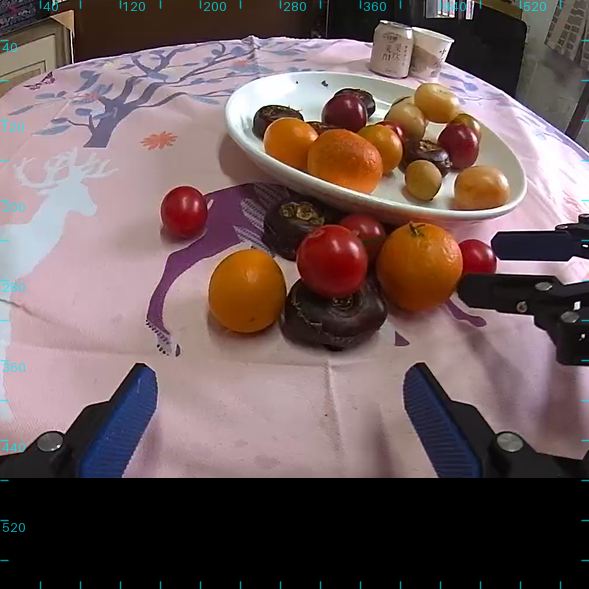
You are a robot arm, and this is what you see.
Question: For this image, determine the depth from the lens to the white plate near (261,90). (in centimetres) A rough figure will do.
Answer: 33

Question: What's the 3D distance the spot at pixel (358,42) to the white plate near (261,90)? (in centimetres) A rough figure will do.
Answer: 50

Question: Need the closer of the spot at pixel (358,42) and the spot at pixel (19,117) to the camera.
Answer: spot at pixel (19,117)

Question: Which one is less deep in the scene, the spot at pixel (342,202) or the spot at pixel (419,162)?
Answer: spot at pixel (342,202)

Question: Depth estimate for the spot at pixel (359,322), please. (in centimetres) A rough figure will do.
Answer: 15

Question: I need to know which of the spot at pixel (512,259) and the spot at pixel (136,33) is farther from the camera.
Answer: spot at pixel (136,33)

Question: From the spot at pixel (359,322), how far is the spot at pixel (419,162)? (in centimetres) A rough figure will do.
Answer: 14

